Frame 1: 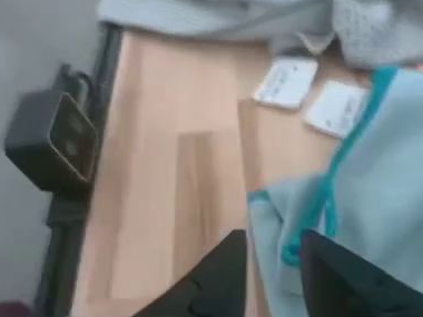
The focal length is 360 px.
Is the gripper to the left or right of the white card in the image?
left

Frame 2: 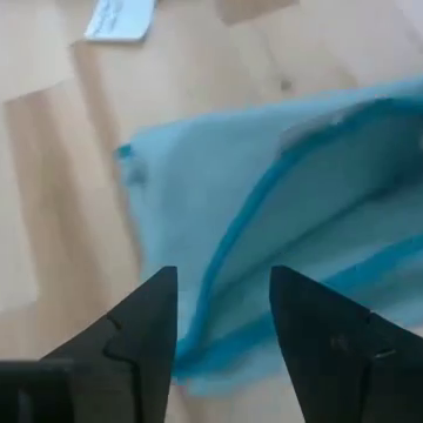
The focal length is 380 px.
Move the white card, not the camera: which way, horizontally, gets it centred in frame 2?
right

